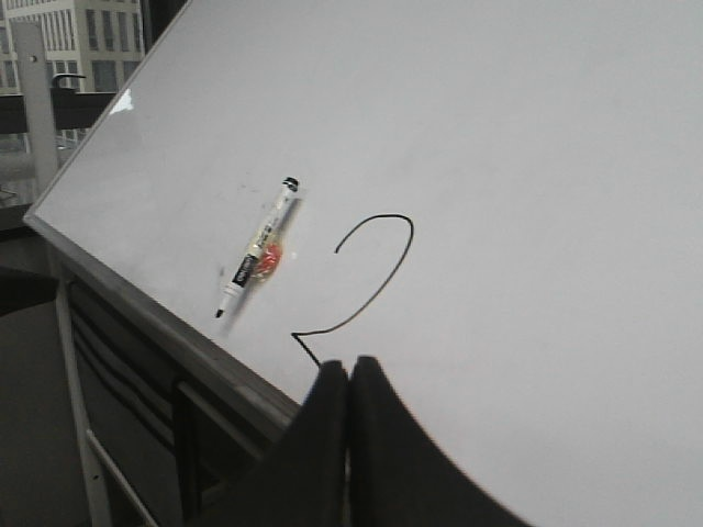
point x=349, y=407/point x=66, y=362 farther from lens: point x=66, y=362
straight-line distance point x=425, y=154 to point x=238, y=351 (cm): 22.1
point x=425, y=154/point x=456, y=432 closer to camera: point x=456, y=432
